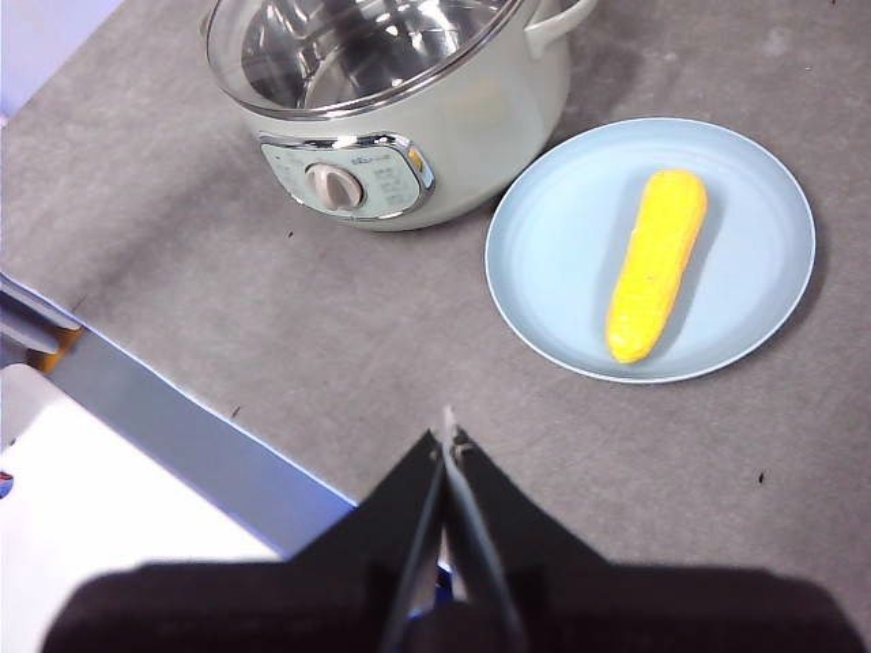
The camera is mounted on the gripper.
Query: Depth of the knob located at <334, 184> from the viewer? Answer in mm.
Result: 401 mm
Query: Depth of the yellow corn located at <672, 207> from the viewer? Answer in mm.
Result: 378 mm
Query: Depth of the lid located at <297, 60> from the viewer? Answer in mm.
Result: 486 mm
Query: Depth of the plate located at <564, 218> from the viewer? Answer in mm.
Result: 441 mm
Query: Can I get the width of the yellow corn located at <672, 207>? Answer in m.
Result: 0.03 m
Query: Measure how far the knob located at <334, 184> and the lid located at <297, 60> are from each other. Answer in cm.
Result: 15 cm
